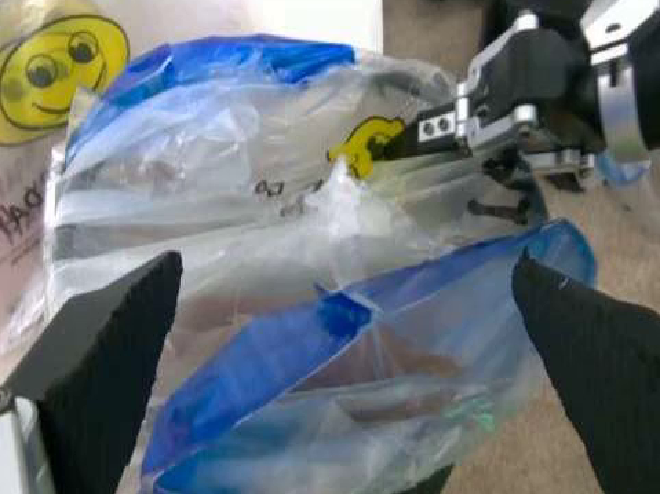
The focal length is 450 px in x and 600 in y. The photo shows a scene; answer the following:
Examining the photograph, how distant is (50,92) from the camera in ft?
1.17

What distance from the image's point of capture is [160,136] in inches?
8.49

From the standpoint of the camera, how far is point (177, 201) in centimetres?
21.1

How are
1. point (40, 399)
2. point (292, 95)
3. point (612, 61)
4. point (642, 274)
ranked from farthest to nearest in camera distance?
point (642, 274) > point (292, 95) > point (612, 61) > point (40, 399)

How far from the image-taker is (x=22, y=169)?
0.35 metres

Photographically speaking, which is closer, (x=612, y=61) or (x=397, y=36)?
(x=612, y=61)

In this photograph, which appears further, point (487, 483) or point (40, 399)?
point (487, 483)

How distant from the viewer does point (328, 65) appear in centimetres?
26.3

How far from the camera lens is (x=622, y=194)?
2.271ft

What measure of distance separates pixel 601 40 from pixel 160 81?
20.7 centimetres

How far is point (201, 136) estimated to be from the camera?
8.90 inches

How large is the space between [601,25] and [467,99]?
0.194 feet

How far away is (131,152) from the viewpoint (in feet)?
0.68

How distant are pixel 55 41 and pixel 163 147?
207 mm

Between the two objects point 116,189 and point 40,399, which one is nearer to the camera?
point 40,399

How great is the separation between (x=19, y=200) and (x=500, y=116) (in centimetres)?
36.5

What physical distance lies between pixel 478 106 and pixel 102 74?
30.9 cm

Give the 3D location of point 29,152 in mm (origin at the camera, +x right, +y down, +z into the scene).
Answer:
(-247, -59, 357)

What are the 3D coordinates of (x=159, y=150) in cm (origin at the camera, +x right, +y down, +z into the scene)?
(-8.3, -3.5, 21.4)

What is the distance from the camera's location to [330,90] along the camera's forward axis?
0.26 m

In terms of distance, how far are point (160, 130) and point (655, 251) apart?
0.68 m

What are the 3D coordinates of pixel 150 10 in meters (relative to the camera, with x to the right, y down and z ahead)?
(-0.153, -0.151, 0.380)

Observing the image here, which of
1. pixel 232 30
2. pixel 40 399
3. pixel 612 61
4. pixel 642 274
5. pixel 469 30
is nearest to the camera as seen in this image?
pixel 40 399
